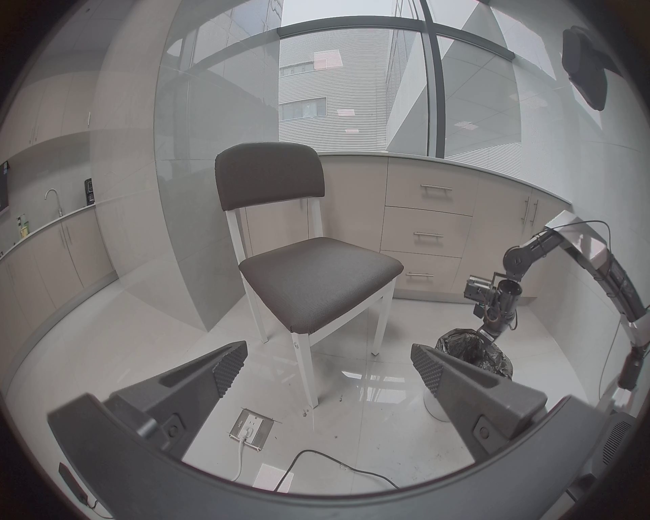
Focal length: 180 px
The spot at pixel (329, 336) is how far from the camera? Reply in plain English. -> It's roughly 79.4 cm from the lens.
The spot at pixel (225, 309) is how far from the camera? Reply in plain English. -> It's roughly 89.2 cm from the lens.
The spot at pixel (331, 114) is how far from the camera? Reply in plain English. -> It's roughly 109.2 cm from the lens.
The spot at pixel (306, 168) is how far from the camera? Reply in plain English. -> It's roughly 59.0 cm from the lens.
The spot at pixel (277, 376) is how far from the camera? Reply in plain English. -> It's roughly 59.2 cm from the lens.
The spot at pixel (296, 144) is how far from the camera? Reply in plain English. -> It's roughly 55.7 cm from the lens.
